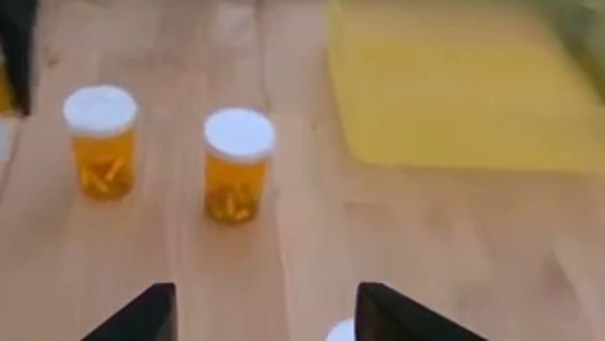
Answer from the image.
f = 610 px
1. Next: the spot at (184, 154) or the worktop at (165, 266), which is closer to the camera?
The worktop at (165, 266)
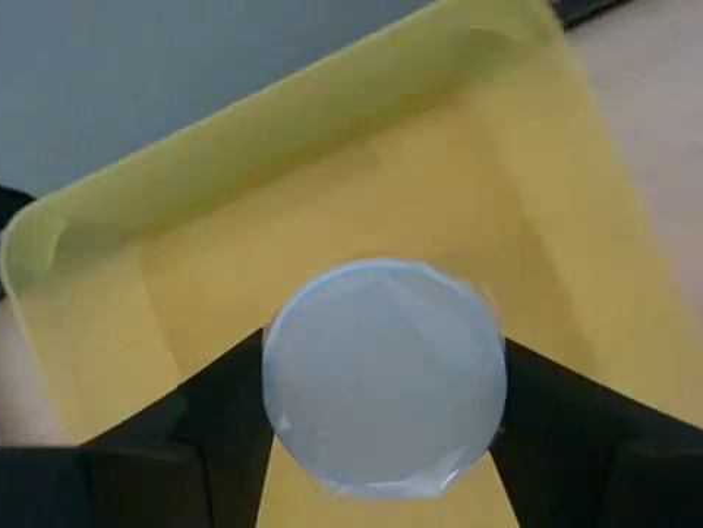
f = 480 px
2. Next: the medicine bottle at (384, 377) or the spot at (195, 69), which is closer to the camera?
The medicine bottle at (384, 377)
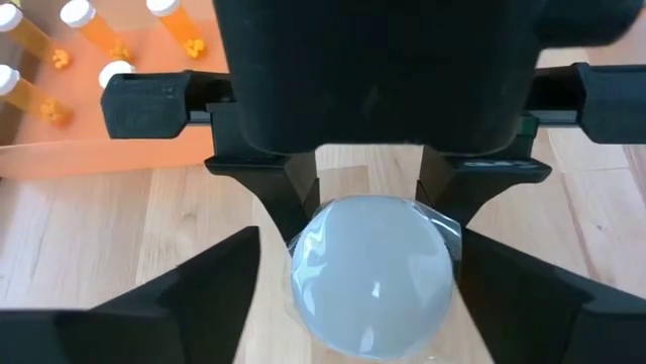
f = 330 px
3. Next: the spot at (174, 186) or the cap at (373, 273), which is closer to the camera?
The cap at (373, 273)
